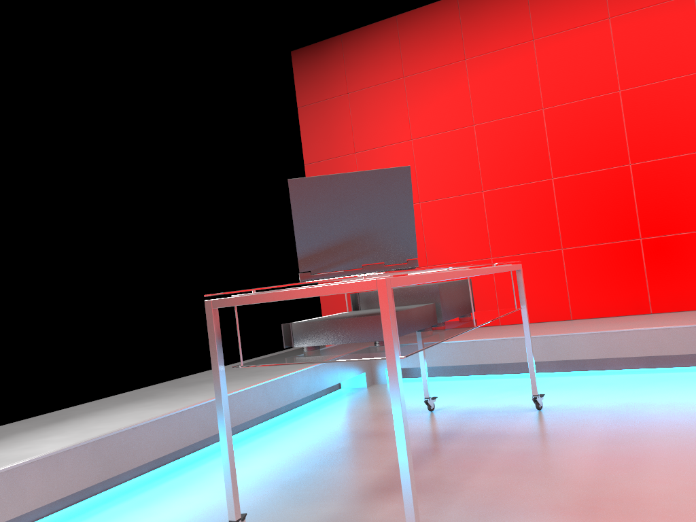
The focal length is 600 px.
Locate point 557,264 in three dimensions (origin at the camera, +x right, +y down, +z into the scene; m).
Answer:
(1.47, 0.02, 4.23)

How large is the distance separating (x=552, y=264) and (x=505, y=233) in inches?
15.7

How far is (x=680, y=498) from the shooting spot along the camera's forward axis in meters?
1.60

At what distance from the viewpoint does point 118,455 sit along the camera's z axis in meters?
2.15

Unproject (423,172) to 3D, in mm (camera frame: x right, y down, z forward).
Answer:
(583, -683, 4681)

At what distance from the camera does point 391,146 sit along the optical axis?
4.80 m

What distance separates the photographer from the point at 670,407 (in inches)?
99.9

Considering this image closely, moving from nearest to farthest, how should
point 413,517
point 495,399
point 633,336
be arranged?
point 413,517 → point 495,399 → point 633,336

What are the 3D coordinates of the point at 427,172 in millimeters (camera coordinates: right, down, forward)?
(613, -681, 4665)

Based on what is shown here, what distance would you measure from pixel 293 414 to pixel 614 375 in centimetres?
180

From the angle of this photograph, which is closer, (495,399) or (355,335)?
(355,335)

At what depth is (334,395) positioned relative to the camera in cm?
380

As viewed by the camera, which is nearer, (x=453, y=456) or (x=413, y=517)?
(x=413, y=517)

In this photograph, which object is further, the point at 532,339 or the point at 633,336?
the point at 532,339

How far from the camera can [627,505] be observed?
1602mm

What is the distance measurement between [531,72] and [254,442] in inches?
125

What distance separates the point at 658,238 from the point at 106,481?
3518 mm

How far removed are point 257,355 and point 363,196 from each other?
281cm

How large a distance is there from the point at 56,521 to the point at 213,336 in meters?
0.98

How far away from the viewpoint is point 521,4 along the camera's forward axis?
432 centimetres

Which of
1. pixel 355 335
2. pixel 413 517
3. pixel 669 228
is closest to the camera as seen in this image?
pixel 413 517

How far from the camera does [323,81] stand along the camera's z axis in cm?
507

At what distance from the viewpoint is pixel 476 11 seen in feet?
14.7
